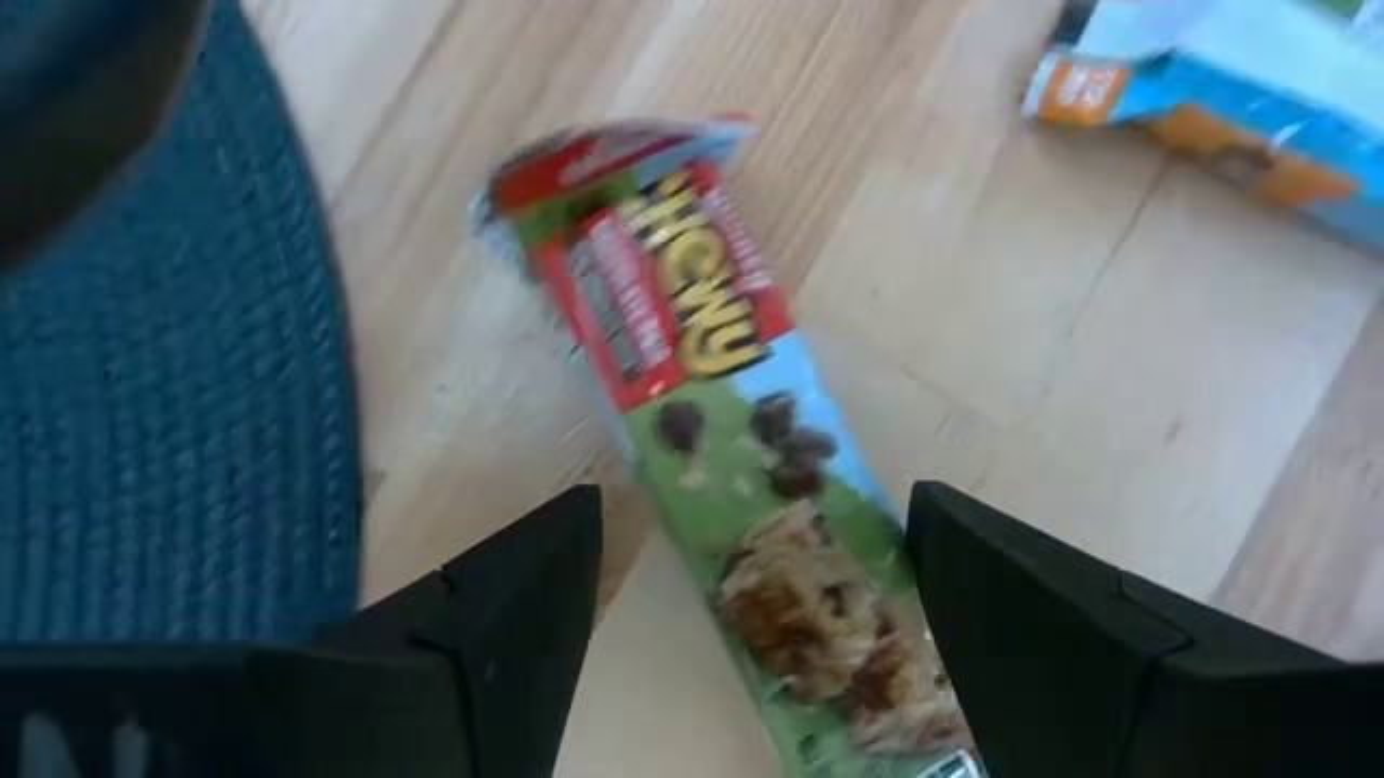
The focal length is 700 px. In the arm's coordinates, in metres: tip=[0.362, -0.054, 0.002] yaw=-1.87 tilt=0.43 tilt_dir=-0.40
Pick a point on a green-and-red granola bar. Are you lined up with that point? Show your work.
Green-and-red granola bar: at (725, 422)
Going straight down, the gripper lands at: (761, 518)
Gap right in the image ≈ -0.006 m
Gap up in the image ≈ 0.015 m
Image right, in the arm's axes = (cos(yaw), sin(yaw)) = (cos(-1.87), sin(-1.87)) = (-0.295, -0.956)
Image up, in the arm's axes = (-sin(yaw), cos(yaw)) = (0.956, -0.295)
Move = gap right × image right + gap up × image up = -0.006 × (-0.295, -0.956) + 0.015 × (0.956, -0.295) = (0.016, 0.001) m
Goal = tip + move = (0.362, -0.054) + (0.016, 0.001) = (0.378, -0.053) m
Length of the move = √(0.016² + 0.001²) = 0.016 m
Lined up (within 0.02 m)? 0.016 < 0.02, so yes
